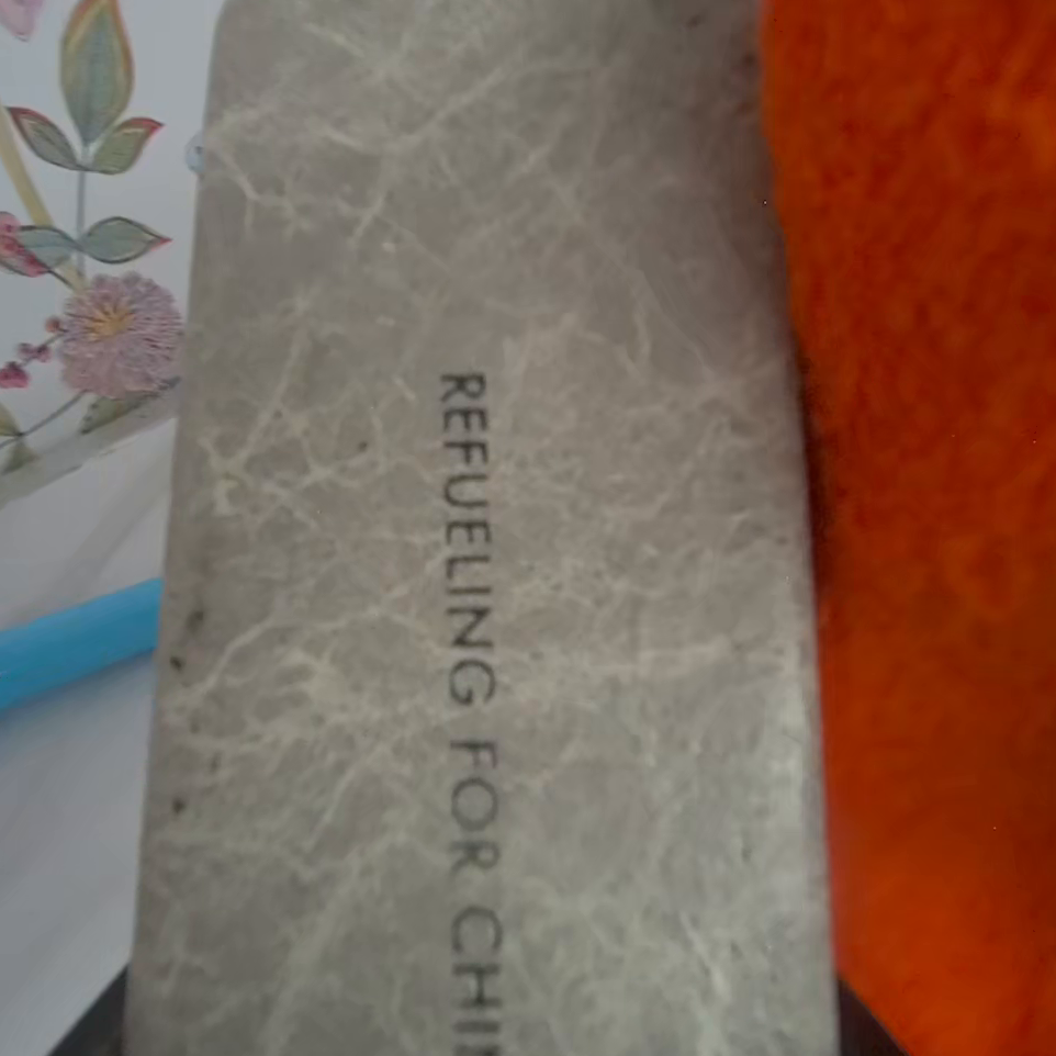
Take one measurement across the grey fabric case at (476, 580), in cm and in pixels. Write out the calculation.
True size ~ 6.5 cm
Endpoints: (167, 580), (809, 580)
Size in pixels = 809 - 167 = 642 px
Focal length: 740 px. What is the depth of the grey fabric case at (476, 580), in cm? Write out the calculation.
Depth = focal length * true size / size in pixels = 740 * 6.5 / 642 = 7.5 cm
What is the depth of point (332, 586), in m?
0.075
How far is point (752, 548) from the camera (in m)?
0.074
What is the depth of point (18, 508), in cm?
44.2
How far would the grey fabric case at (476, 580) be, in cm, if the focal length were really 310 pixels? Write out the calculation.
Depth = focal length * true size / size in pixels = 310 * 6.5 / 642 = 3.1 cm
